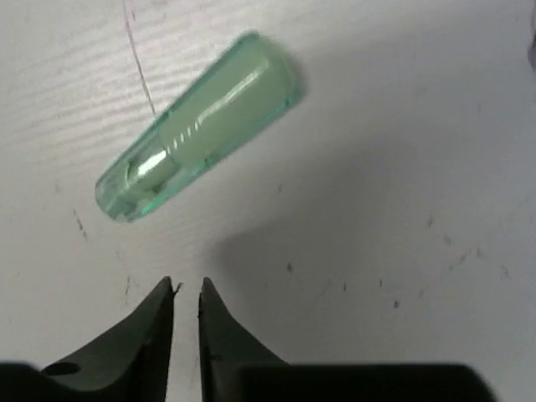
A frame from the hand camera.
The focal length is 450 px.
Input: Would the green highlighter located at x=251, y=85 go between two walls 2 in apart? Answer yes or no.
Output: yes
